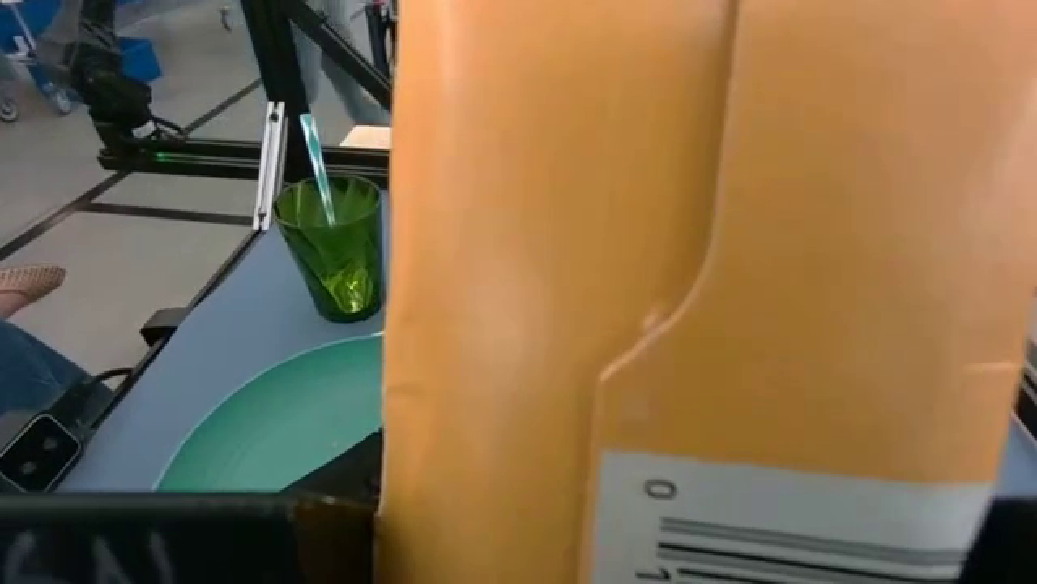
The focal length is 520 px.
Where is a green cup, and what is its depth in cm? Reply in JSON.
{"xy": [336, 250], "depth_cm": 40.7}
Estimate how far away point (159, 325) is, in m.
0.458
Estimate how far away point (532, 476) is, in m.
0.060
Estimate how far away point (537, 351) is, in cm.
5.8
